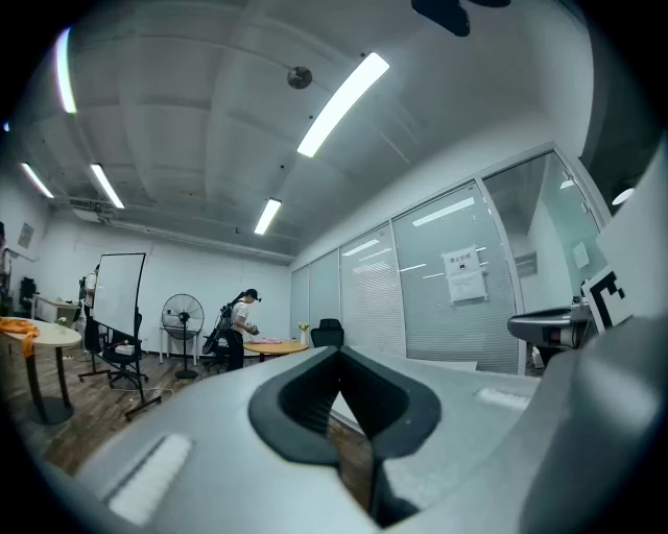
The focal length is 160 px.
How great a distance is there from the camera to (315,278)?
3.128 meters

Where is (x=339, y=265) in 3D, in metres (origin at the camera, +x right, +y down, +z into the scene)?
(0.047, -0.066, 2.590)

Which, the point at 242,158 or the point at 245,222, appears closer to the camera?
the point at 242,158

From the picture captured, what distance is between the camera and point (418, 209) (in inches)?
63.23

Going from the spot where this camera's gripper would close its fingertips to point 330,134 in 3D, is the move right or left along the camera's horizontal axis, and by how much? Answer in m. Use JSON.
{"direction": "left", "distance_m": 0.100}

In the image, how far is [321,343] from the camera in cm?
203.4

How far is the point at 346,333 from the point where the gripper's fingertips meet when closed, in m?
2.299

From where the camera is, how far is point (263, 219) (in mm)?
2535

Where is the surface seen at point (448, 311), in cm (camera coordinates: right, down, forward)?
(101.3, 38.2, 123.7)

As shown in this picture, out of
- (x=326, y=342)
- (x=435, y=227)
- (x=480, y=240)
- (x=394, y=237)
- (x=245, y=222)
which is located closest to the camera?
(x=480, y=240)

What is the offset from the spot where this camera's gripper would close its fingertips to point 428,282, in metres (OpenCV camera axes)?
(0.900, 0.073, 1.324)

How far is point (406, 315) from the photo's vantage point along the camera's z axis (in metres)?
1.562

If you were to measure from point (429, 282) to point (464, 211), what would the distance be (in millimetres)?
771

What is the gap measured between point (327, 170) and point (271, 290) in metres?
3.058

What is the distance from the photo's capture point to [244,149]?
1956 millimetres

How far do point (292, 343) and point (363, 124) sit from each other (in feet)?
10.877

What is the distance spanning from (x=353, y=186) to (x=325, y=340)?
256.5 centimetres

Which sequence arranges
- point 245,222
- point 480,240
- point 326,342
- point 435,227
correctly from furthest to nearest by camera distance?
point 245,222
point 326,342
point 435,227
point 480,240

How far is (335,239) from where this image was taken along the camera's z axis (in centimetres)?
277.0

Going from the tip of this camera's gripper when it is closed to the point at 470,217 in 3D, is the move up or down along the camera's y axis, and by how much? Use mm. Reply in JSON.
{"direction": "up", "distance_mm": 533}

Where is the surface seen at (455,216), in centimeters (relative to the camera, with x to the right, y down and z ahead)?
(114.5, -51.4, 127.0)

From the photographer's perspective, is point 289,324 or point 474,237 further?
point 289,324

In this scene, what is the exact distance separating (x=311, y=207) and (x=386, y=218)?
1978mm

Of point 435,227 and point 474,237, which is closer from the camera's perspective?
point 474,237

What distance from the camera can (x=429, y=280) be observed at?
1.428 m

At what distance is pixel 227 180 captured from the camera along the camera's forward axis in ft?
8.131

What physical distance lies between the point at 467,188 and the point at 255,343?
321.4 centimetres
